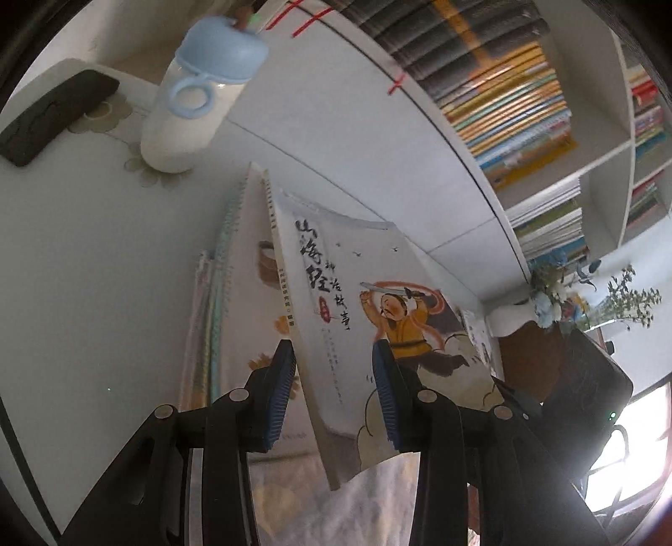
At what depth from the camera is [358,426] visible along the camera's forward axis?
135 millimetres

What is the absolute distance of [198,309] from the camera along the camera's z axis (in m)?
0.167

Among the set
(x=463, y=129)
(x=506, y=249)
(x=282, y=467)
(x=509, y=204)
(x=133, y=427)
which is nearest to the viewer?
(x=133, y=427)

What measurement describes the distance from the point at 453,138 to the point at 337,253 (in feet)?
0.828

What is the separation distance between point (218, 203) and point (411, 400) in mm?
221

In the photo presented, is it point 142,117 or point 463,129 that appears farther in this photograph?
point 463,129

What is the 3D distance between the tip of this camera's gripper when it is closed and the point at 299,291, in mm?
45

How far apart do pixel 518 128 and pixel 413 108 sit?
21.4cm

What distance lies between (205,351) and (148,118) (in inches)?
7.64

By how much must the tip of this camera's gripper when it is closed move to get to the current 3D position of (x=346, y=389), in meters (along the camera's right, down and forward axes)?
(0.008, 0.030, 0.014)

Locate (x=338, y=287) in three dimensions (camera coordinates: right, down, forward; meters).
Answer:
(0.003, 0.005, 0.189)

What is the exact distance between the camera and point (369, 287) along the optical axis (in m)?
0.210

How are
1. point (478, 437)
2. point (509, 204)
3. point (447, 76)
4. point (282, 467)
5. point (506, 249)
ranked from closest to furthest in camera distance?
point (478, 437) < point (282, 467) < point (447, 76) < point (509, 204) < point (506, 249)

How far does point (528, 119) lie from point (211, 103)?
0.454 m

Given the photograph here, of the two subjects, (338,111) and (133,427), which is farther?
(338,111)

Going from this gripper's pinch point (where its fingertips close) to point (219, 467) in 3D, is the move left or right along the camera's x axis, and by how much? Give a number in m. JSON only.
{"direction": "left", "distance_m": 0.029}

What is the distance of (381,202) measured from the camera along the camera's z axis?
1.341 feet

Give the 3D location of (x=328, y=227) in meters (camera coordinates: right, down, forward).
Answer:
(-0.004, -0.047, 0.230)

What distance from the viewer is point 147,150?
0.160 metres

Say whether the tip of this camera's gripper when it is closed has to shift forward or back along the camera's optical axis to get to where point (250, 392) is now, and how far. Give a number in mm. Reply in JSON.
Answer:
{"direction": "back", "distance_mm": 51}

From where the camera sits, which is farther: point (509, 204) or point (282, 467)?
point (509, 204)

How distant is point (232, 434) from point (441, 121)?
1.222 ft

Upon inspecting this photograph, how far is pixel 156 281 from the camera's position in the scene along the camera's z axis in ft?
0.500

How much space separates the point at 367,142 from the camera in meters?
0.311

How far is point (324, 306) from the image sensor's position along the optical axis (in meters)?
0.169

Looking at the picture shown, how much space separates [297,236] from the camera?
18.9 cm

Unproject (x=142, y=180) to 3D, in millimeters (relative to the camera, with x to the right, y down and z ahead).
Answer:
(-166, -86, 167)
